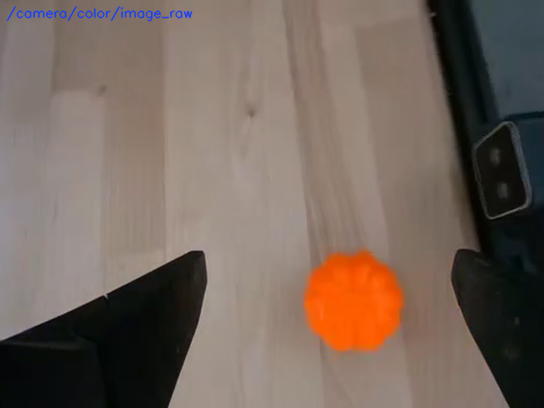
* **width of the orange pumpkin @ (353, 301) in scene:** 5.0 cm.
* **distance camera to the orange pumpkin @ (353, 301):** 17.9 cm.
